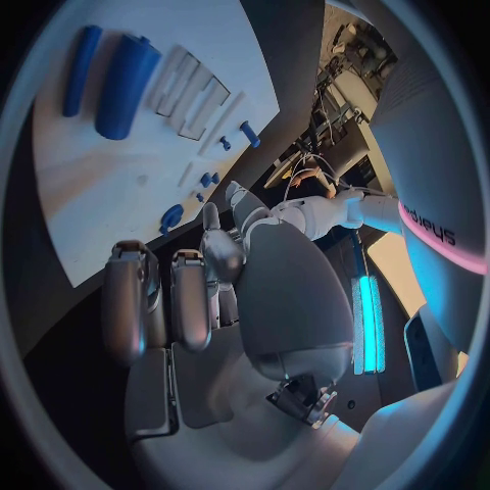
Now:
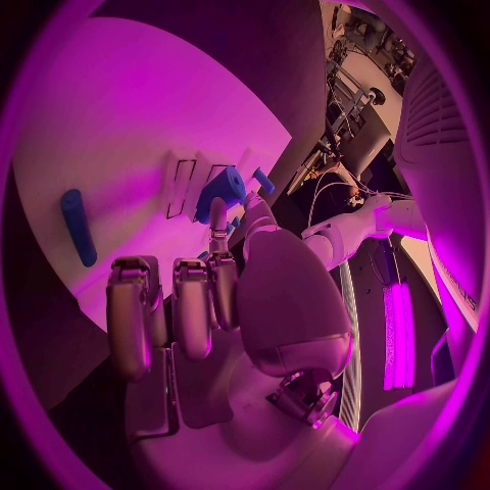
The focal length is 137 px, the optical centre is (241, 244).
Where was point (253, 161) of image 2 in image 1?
[244, 109]
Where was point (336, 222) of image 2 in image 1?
[310, 200]
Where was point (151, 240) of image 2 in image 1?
[130, 143]
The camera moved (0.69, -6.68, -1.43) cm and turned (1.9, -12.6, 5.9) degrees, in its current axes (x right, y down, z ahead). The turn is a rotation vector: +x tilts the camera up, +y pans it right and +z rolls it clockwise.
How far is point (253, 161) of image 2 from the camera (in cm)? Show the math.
Same point in image 1: (244, 109)
Lens distortion: too large to triangulate
Depth by eye: about 19.9 cm
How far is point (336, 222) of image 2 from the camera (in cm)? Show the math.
Same point in image 1: (310, 200)
Lens distortion: too large to triangulate
Depth by eye: about 32.9 cm
